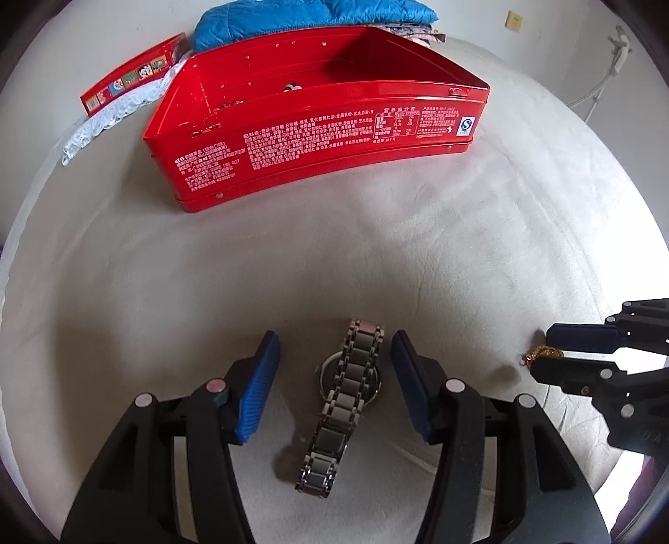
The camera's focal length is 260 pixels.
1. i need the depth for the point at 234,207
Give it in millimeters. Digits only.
159
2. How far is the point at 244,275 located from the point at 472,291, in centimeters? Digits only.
13.0
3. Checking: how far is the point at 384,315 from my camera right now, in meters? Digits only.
0.128
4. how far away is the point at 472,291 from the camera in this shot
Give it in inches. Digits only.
5.3
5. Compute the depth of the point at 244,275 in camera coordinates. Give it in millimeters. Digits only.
138
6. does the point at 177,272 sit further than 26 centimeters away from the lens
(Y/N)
N
